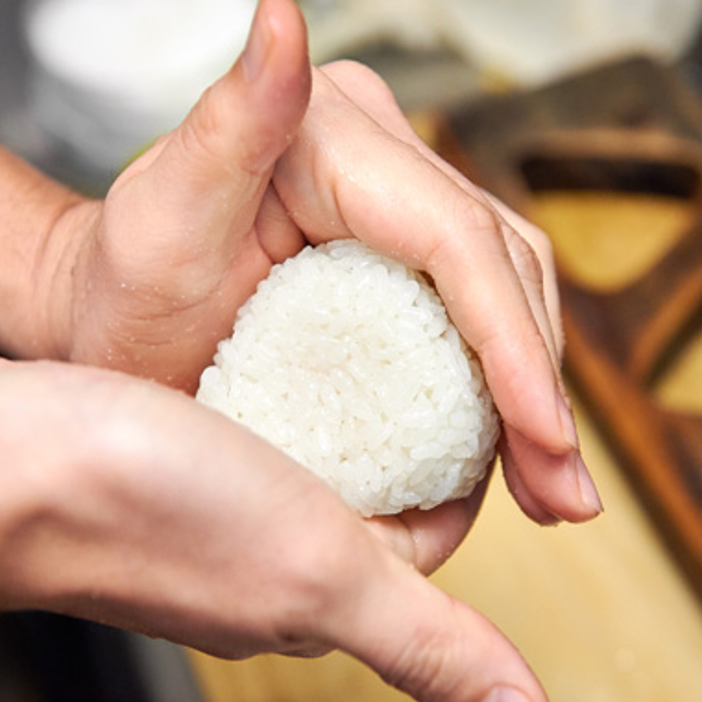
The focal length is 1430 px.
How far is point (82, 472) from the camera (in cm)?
27.4
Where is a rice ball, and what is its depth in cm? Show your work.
Location: (357, 381)
Edges: (254, 296), (479, 477)
Size in the image = √((479 − 254)² + (477 − 296)²) = 289 px
True size ≈ 7.2 cm
Depth = focal length × true size ÷ size in the image = 1430 × 7.2 ÷ 289 = 35.6 cm
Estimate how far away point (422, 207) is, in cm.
34.8
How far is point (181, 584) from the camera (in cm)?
29.1
